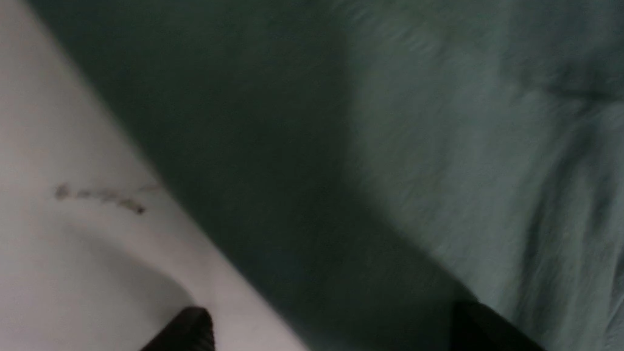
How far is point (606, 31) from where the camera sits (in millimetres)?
113

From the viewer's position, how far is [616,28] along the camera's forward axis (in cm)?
11.3

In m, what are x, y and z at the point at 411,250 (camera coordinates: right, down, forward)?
(0.021, 0.016, 0.119)

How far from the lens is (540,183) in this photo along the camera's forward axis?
119mm

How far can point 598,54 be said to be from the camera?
0.114 metres

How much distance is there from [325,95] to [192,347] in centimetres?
5.4

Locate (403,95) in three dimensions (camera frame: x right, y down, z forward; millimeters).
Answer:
(18, -16, 111)

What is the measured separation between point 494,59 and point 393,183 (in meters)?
0.032

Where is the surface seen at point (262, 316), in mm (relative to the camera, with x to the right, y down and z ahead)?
(-11, 31, 119)

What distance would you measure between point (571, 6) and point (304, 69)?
0.178 ft

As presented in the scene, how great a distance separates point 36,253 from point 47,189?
13 millimetres

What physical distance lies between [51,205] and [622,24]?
0.118 m

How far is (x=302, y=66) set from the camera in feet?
0.355

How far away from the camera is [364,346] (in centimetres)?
12.5

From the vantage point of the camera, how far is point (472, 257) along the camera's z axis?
12.0 centimetres

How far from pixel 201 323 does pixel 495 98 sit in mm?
75

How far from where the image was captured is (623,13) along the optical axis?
0.113 metres

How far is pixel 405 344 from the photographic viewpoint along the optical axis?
0.417ft
